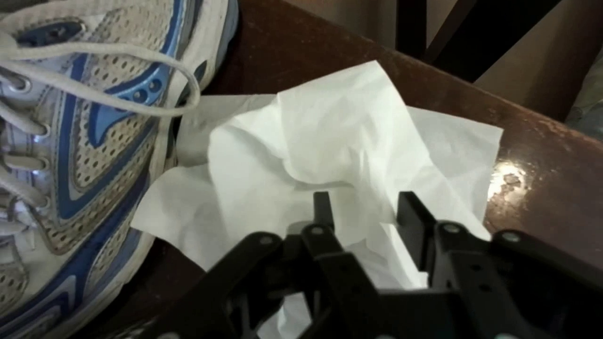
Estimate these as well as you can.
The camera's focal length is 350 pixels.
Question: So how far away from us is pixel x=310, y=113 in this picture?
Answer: Approx. 7.2 in.

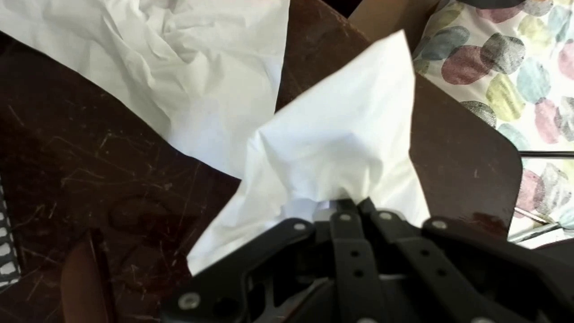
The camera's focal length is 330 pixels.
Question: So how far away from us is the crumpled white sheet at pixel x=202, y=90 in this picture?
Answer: Approx. 8.6 in.

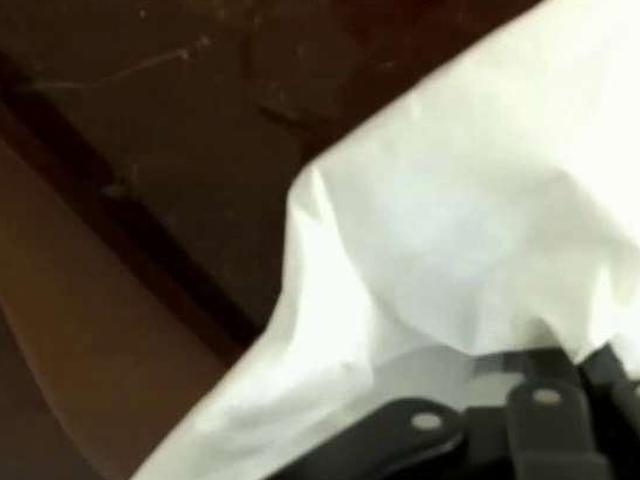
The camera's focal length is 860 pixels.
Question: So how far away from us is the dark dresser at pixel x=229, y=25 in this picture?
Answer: Approx. 6.7 in.

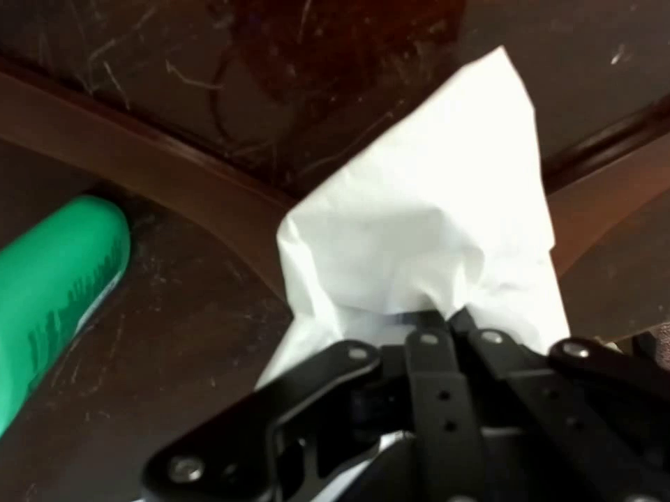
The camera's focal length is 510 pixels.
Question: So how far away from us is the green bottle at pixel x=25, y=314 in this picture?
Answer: Approx. 4.3 in.

